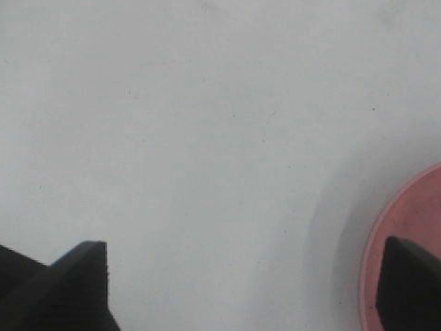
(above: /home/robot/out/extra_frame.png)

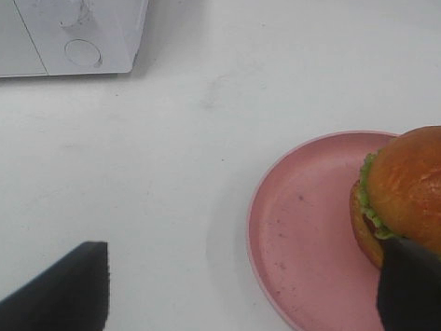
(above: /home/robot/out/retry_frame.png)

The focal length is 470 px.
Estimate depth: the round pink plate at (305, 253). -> 37.3 centimetres
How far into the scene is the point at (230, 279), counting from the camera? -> 37.3 centimetres
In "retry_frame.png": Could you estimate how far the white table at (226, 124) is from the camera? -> 48.0 centimetres
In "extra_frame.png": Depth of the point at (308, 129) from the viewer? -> 35.4 centimetres
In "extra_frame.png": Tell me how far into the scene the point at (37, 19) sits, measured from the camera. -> 37.2 centimetres
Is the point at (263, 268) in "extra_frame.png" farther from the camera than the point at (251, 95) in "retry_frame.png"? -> No
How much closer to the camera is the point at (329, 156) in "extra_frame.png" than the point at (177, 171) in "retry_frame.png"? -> 9.8 centimetres
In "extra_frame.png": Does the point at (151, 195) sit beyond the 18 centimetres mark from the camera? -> Yes
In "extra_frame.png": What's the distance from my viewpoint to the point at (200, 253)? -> 33.3 centimetres
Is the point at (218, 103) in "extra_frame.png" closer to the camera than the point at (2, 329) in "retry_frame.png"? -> No
